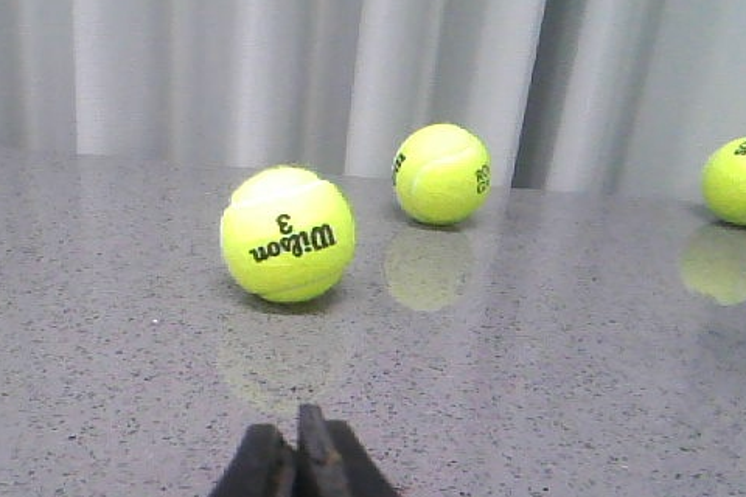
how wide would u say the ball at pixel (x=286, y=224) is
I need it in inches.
Approx. 2.6 inches

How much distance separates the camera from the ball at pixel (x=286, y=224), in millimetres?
Approx. 362 millimetres

